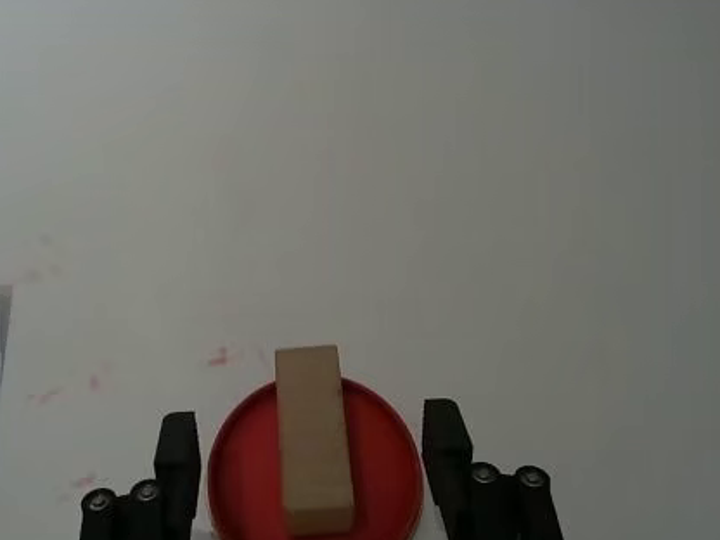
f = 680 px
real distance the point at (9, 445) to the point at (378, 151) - 18.0 cm
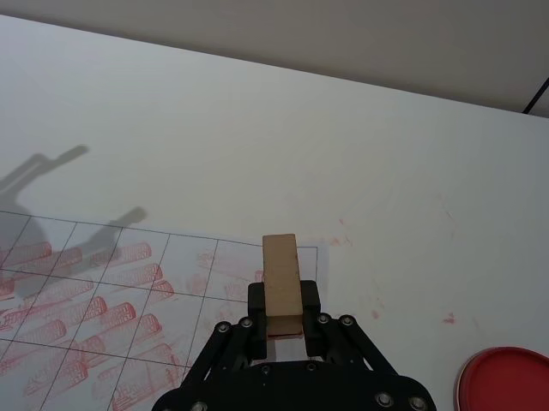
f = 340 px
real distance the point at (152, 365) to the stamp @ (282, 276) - 9.2 cm
